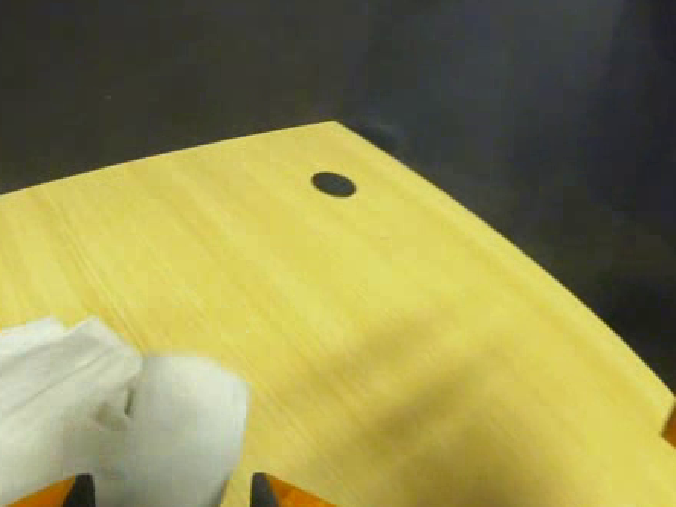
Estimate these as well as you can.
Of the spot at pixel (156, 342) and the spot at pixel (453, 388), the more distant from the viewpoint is the spot at pixel (453, 388).
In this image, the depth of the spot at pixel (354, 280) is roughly 46.4 centimetres.
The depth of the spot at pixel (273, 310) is 40.4 centimetres.
